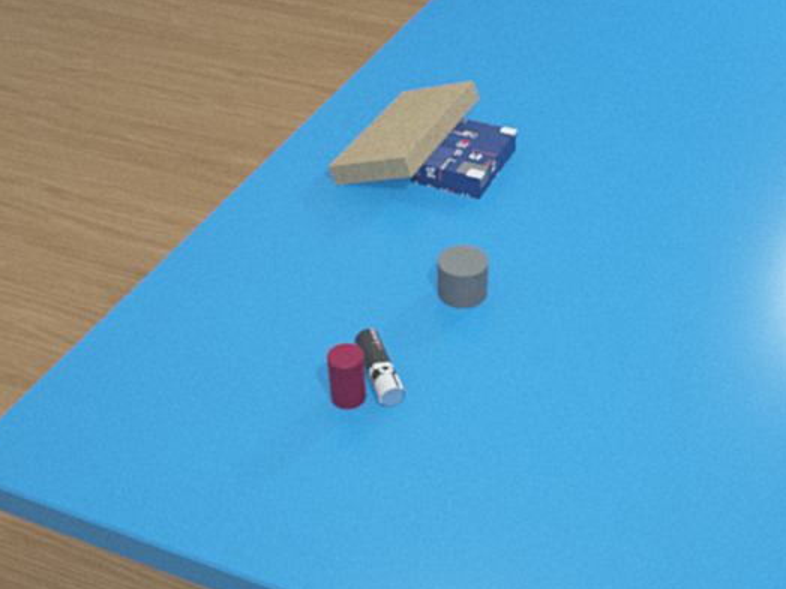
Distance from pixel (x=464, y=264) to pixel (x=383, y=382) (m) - 0.127 m
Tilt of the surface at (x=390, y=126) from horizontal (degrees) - 21°
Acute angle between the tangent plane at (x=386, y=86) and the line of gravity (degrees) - 90°
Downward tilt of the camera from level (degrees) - 40°
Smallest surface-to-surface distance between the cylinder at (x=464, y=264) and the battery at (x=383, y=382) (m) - 0.067 m
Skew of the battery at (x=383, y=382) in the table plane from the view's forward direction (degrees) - 16°
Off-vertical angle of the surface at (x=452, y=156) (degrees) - 90°
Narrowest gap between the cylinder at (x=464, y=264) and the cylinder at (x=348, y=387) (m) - 0.109 m
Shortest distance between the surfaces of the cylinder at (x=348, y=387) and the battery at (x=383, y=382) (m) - 0.005 m
